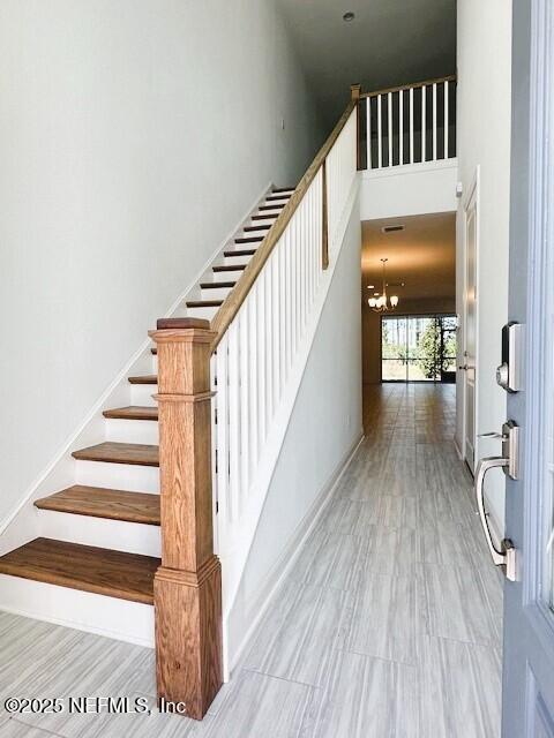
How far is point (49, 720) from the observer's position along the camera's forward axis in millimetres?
1334

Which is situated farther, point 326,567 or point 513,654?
point 326,567

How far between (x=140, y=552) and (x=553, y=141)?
1.96 metres

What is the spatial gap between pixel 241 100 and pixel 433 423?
4799mm

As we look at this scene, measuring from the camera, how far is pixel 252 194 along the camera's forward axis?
4.72m

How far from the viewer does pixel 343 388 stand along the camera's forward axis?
12.4ft

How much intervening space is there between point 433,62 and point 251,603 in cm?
781

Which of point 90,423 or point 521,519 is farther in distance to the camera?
point 90,423

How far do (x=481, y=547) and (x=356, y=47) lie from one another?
674 centimetres

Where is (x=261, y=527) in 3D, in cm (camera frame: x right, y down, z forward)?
(-7, 69, 186)

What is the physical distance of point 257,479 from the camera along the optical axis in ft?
6.13

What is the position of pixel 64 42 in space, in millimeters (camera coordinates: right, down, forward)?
(-1095, -1683, 2213)

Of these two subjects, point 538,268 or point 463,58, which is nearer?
point 538,268

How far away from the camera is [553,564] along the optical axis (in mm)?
656

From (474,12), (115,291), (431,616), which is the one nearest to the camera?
(431,616)

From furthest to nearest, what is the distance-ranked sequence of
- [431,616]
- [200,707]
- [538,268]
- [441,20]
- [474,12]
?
1. [441,20]
2. [474,12]
3. [431,616]
4. [200,707]
5. [538,268]

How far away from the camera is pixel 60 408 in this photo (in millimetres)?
2211

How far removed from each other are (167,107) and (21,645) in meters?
3.33

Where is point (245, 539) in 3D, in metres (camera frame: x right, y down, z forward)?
(-0.12, 0.67, 1.69)

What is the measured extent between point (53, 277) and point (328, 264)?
5.98 ft

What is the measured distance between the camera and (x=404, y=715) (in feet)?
4.34

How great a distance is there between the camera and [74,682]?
147cm

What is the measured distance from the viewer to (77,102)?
2301 mm
